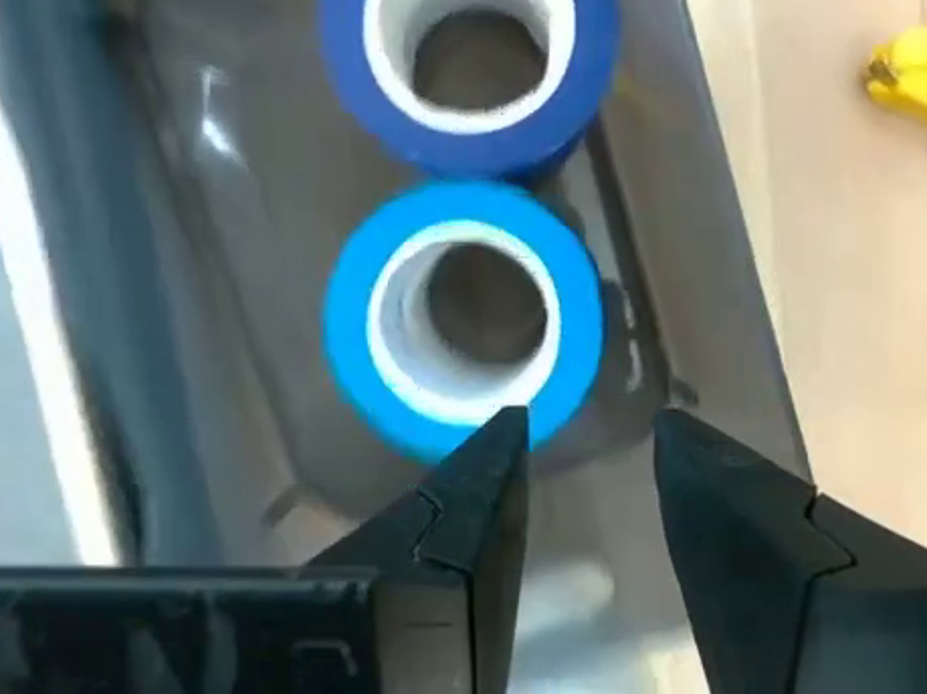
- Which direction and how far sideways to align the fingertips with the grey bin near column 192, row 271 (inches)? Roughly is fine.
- It comes to 4 in left.
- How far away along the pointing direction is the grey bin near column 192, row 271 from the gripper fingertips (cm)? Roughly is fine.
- 9 cm in the pointing direction.
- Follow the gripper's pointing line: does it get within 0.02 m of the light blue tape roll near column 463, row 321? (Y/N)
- N
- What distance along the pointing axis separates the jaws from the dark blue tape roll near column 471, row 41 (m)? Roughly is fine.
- 0.10 m along the approach axis.
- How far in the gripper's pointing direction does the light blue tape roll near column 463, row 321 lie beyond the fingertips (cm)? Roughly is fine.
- 9 cm or so.
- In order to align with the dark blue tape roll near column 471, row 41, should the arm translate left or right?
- The dark blue tape roll near column 471, row 41? left.
